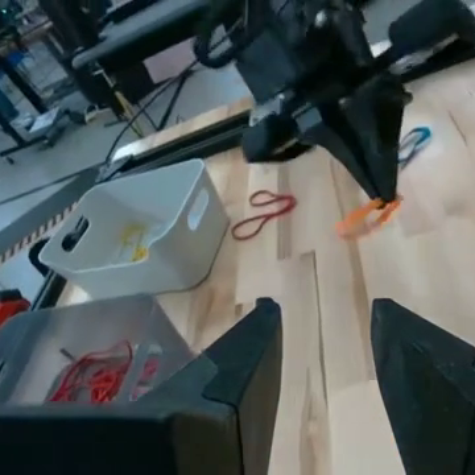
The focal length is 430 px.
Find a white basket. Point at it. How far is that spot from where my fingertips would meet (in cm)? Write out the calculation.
Where the fingertips would meet: pixel (328, 316), depth ≈ 11.0 cm
White basket: pixel (155, 211), depth ≈ 58.0 cm
Ahead = object depth − fingertip depth = 58.0 − 11.0 = 47.0 cm
Right of the fingertips ≈ -19.1 cm
Down from the fingertips ≈ -6.0 cm
Total distance = √(ahead² + right² + down²) = √(47.0² + (-19.1)² + (-6.0)²) = 51.1 cm
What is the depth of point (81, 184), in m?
3.250
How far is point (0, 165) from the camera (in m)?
4.427
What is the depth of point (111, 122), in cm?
405.5
